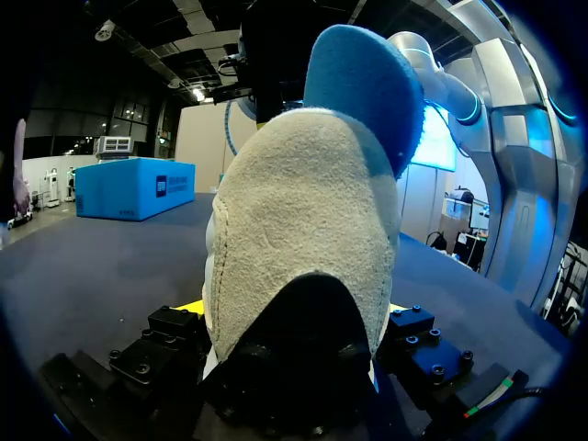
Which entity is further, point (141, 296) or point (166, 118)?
point (166, 118)

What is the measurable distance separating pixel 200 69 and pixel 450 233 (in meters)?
6.08

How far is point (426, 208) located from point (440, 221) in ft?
1.60

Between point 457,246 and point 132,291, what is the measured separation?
9.148 feet

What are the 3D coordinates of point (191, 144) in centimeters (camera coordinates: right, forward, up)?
(-135.9, 220.5, 108.1)

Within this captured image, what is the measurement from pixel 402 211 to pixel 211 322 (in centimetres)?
263.6

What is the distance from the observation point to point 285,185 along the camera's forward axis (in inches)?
2.18

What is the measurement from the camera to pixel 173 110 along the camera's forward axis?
4.12 m

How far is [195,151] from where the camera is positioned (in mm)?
2224

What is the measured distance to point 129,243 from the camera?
0.734 ft

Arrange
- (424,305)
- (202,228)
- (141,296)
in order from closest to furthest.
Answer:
(141,296) < (424,305) < (202,228)

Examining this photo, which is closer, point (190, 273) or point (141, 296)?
point (141, 296)

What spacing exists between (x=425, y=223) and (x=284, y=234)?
283.0 cm

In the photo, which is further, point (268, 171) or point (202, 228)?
point (202, 228)

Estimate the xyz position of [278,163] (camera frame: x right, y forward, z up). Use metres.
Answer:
(-0.004, 0.055, 0.018)

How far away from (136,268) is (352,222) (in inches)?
9.03

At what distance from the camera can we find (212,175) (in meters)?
2.29

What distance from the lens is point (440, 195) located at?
7.442 ft

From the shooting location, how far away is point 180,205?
0.55m

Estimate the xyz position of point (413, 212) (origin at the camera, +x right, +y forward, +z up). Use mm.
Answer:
(1609, 2216, 163)

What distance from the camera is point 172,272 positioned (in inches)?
6.98

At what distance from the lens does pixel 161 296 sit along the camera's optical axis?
0.444 ft

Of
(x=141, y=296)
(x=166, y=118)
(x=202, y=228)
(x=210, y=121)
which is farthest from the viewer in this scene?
(x=166, y=118)
